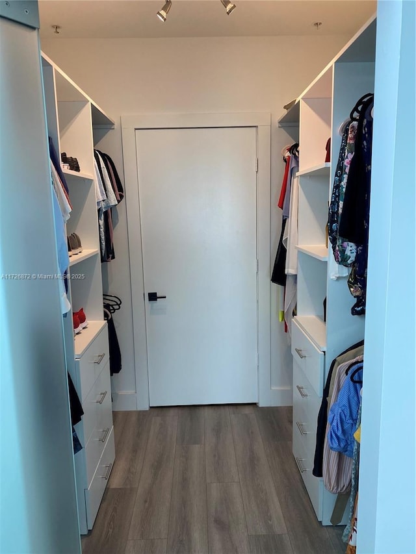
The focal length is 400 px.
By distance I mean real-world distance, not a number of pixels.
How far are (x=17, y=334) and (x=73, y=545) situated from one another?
65cm

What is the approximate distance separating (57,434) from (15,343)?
30 centimetres

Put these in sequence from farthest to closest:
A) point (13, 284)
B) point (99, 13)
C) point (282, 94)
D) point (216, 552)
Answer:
1. point (282, 94)
2. point (99, 13)
3. point (216, 552)
4. point (13, 284)

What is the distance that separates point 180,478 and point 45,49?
296 centimetres

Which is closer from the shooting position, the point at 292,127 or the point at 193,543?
the point at 193,543

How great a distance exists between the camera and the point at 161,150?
2.90 metres

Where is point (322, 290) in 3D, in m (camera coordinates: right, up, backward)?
(0.69, -0.08, -2.40)

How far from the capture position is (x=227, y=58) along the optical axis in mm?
2791

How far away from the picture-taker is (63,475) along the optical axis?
103 cm

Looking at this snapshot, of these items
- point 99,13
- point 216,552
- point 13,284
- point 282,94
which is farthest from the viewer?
point 282,94

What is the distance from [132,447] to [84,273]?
1.23 metres

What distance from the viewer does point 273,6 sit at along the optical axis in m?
2.32

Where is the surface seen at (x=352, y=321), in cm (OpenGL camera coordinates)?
(68, -21, -189)

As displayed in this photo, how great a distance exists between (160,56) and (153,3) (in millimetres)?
520

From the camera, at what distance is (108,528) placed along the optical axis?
2.00 metres

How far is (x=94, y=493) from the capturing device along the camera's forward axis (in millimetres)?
2037

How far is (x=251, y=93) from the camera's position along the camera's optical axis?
9.31 feet

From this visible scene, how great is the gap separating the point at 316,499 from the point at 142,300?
175cm

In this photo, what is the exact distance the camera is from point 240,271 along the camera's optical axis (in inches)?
120

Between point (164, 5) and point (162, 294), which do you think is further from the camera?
point (162, 294)

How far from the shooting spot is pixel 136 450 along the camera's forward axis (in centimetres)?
266

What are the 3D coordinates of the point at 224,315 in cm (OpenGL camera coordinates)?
(13, -30, -311)

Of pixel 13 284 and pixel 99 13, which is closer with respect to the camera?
pixel 13 284
